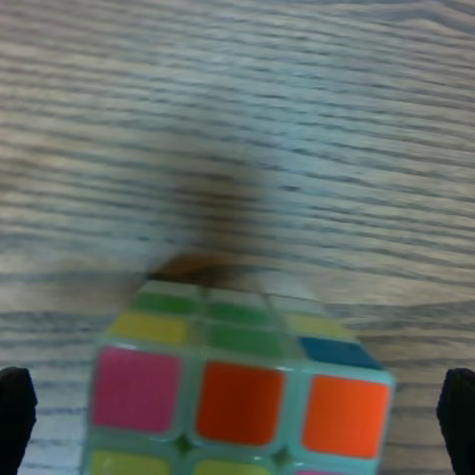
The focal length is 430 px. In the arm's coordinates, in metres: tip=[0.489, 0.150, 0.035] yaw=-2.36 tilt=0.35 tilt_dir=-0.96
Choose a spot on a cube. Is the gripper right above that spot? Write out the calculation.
Cube: at (243, 388)
Spot straight below the gripper: (228, 393)
Offset right in the picture ≈ 0.002 m
Offset up in the picture ≈ 0.009 m
Picture right, in the arm's axes = (cos(yaw), sin(yaw)) = (cos(-2.36), sin(-2.36)) = (-0.710, -0.704)
Picture up, in the arm's axes = (-sin(yaw), cos(yaw)) = (0.704, -0.710)
Move = offset right × picture right + offset up × picture up = 0.002 × (-0.710, -0.704) + 0.009 × (0.704, -0.710) = (0.005, -0.008) m
Goal = tip + move = (0.489, 0.150) + (0.005, -0.008) = (0.494, 0.142) m
Distance to move = √(0.005² + (-0.008)²) = 0.009 m
Lined up (within 0.02 m)? 0.009 < 0.02, so yes
